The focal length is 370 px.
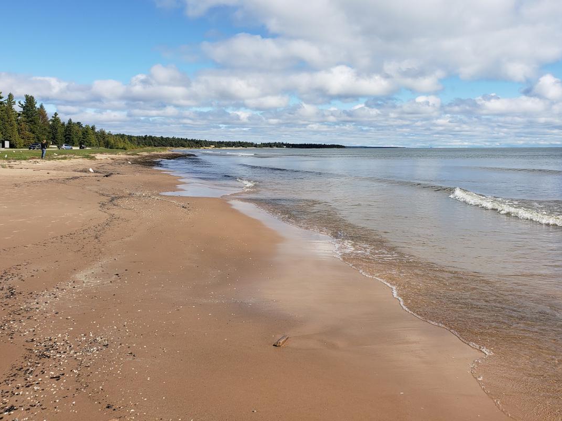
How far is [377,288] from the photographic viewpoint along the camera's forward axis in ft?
22.4

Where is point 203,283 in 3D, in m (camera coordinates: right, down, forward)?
(-1.39, 1.30, 6.70)

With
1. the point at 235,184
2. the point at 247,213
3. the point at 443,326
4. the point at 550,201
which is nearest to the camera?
the point at 443,326

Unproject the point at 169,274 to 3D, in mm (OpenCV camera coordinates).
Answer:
(-2070, 1196, 7014)

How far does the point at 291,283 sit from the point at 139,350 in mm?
3293

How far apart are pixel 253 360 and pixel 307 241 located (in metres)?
6.61

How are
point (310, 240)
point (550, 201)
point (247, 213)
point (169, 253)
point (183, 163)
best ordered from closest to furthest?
1. point (169, 253)
2. point (310, 240)
3. point (247, 213)
4. point (550, 201)
5. point (183, 163)

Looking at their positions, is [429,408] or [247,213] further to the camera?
[247,213]

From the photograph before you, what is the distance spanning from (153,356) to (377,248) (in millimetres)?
7134

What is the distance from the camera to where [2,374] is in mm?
3618

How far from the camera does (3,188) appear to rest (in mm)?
16004

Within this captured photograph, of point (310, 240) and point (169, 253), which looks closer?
point (169, 253)

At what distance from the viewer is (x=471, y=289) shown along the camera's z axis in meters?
6.74

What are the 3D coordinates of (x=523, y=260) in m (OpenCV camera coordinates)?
(5.78, 1.19, 8.72)

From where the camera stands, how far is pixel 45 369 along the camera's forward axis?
3707 millimetres

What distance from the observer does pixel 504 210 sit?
1592 cm

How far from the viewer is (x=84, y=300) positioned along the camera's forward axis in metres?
5.54

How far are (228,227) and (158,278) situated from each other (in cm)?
516

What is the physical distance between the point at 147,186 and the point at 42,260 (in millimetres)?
17117

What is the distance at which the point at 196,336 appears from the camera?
4654 mm

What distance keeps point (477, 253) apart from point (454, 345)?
5385 mm

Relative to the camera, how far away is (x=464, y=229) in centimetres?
1235

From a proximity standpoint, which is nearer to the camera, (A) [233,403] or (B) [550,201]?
(A) [233,403]
